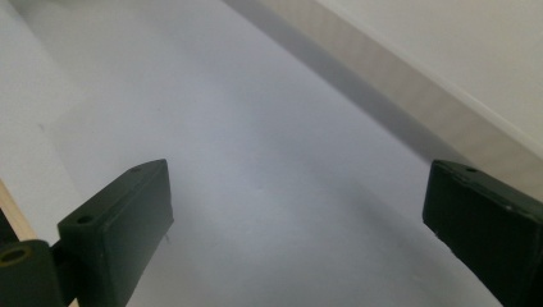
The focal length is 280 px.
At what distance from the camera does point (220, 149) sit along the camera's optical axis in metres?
0.150

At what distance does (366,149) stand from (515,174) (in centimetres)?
6.7

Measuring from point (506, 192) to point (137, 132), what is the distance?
16.5 centimetres

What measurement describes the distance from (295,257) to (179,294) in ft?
0.196

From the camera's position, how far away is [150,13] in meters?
0.179

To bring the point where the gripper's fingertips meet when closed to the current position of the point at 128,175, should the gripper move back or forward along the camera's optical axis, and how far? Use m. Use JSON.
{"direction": "back", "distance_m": 0.031}

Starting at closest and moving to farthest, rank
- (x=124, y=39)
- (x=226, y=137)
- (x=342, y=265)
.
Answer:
1. (x=342, y=265)
2. (x=226, y=137)
3. (x=124, y=39)

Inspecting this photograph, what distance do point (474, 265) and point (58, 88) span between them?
226mm

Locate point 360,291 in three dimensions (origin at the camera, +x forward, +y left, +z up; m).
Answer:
(0.125, -0.040, -0.063)

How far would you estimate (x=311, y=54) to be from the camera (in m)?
0.156

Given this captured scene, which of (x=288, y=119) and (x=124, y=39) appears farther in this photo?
(x=124, y=39)

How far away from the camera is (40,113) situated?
0.568ft

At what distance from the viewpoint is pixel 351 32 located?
155 millimetres

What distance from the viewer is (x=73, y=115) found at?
0.169 metres

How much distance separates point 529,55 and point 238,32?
0.501 ft

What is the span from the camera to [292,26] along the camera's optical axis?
0.529 feet

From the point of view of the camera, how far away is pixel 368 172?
0.137 meters

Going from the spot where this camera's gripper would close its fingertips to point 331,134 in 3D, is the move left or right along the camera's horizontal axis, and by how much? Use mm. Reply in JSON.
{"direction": "right", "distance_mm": 22}

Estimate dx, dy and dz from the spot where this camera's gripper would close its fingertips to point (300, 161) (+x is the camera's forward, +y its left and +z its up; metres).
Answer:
(0.030, -0.006, 0.002)

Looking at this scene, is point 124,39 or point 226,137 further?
point 124,39

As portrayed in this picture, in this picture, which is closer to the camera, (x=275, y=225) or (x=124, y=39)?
(x=275, y=225)

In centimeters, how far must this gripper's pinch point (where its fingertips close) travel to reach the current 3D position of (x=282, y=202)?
3.3

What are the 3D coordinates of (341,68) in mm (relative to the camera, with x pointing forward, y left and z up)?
(151, -38, 46)

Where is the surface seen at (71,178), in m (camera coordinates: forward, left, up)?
(0.160, 0.115, -0.015)

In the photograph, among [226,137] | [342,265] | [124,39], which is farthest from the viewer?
[124,39]

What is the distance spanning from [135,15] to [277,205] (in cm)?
15.3

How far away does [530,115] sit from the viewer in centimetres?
13.2
